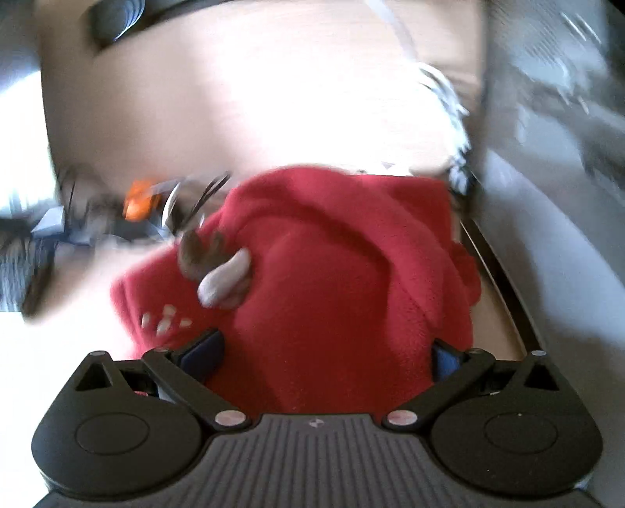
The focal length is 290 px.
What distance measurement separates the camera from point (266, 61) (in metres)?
0.261

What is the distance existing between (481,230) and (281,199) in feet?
0.779

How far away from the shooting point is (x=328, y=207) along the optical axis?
16.3 centimetres

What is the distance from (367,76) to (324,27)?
0.074 meters

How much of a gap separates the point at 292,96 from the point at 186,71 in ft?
0.447

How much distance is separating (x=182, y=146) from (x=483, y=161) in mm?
364

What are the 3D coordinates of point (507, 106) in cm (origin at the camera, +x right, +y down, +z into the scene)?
(17.7, -14.6, 20.0)

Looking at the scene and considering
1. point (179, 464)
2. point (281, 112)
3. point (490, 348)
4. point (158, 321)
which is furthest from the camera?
point (281, 112)

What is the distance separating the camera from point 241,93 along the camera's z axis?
286 millimetres

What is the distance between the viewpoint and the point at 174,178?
35.8cm

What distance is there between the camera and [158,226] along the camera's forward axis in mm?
338

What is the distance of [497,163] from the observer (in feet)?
0.798

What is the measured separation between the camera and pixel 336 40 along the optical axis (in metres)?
0.242

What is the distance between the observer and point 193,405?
58mm

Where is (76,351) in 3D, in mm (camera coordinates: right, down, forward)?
(-254, 92, 223)

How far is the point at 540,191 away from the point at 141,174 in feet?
1.557

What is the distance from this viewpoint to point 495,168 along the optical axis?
248 millimetres

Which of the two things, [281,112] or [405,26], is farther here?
[281,112]

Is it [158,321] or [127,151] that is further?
[127,151]

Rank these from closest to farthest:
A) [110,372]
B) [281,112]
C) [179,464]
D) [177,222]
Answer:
1. [179,464]
2. [110,372]
3. [281,112]
4. [177,222]

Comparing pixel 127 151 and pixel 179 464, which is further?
pixel 127 151

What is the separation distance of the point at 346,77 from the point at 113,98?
312 millimetres

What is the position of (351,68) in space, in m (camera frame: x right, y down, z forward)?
(0.037, -0.209, 0.262)
